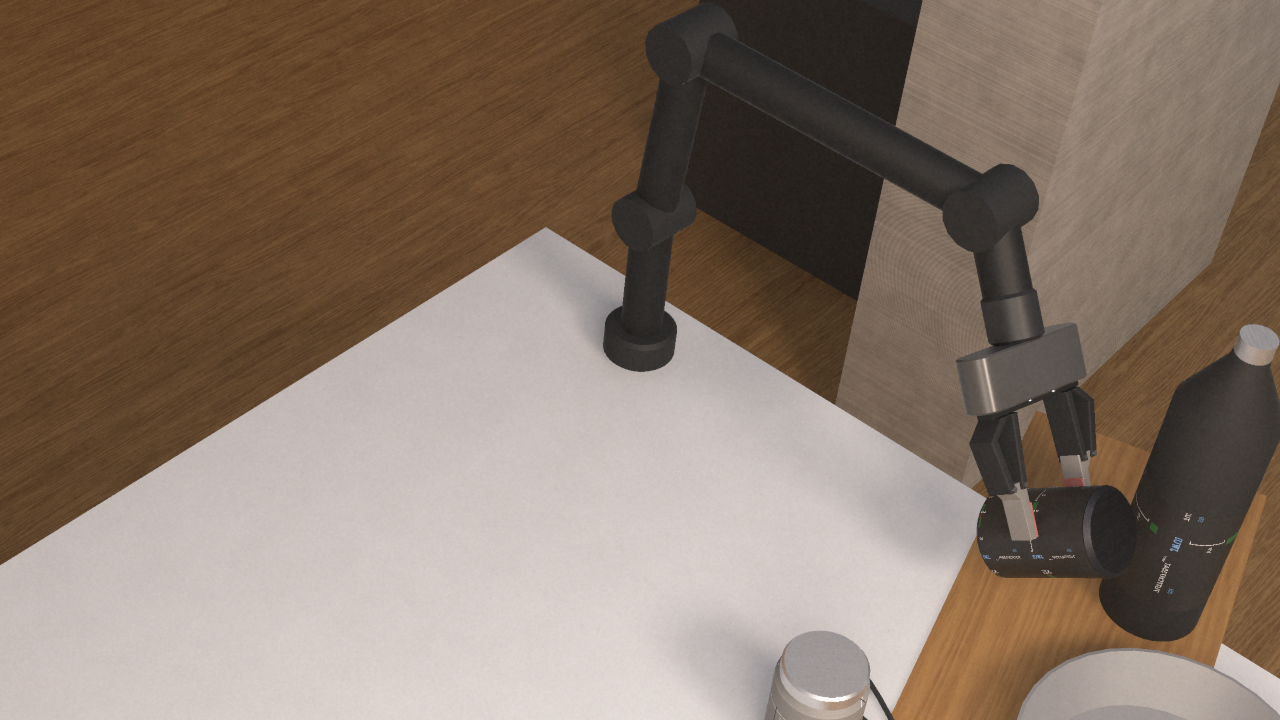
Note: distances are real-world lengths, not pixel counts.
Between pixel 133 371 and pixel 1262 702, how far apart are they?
6.736ft

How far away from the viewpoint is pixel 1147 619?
154.5 centimetres

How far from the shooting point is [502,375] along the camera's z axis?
1.74 m

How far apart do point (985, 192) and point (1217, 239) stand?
2143mm

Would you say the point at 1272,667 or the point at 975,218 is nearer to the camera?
the point at 975,218

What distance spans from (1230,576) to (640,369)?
575mm

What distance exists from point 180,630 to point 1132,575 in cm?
79.4

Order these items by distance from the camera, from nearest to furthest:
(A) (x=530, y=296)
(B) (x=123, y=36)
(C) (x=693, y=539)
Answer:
(C) (x=693, y=539), (A) (x=530, y=296), (B) (x=123, y=36)

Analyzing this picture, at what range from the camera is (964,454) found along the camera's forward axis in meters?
2.86

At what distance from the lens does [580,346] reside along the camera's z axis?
5.847ft

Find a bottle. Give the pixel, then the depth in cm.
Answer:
(1198,490), 144.1 cm

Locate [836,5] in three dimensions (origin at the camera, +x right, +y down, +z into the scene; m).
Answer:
(0.324, -0.585, 2.993)

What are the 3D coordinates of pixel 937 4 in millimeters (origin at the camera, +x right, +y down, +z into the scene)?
(407, -486, 2479)

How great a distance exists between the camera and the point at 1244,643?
276.2 cm

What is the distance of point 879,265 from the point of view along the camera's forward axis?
2785 millimetres

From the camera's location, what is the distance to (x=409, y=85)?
12.091 feet

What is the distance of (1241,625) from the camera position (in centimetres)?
278.9

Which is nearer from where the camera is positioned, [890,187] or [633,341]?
[633,341]
